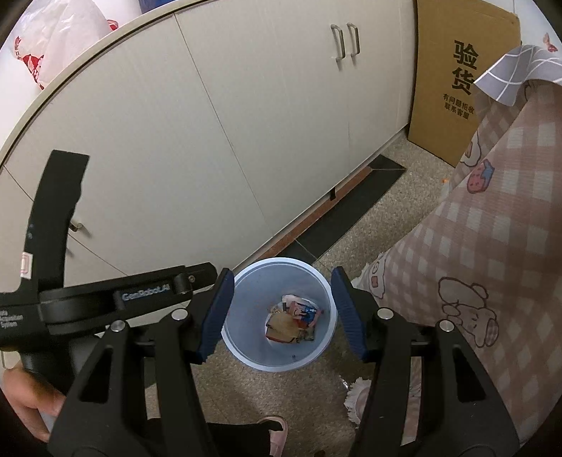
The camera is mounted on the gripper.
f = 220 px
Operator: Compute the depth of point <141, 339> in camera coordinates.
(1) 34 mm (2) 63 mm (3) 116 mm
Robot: 2
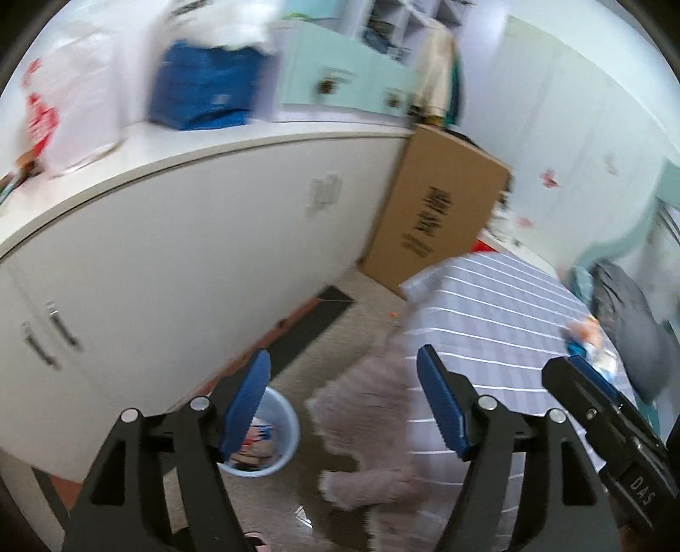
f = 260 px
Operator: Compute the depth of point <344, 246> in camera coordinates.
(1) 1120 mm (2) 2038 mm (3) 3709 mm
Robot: 1
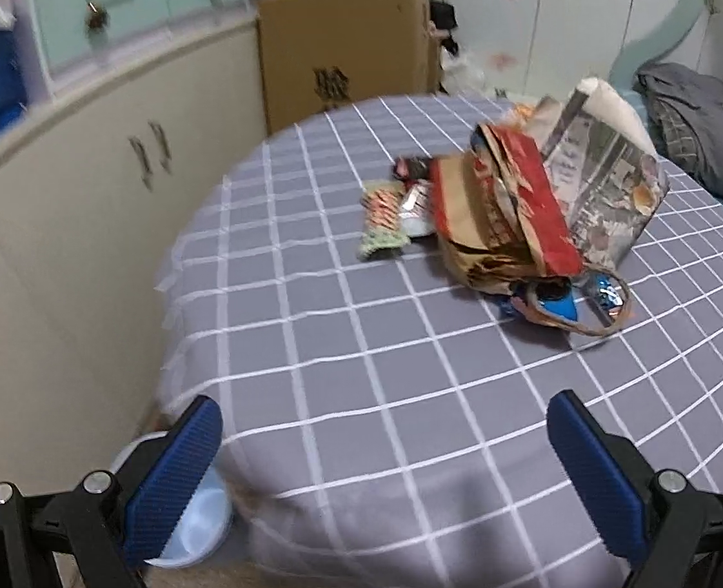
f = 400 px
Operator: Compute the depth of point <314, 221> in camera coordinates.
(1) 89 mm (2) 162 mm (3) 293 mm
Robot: 3
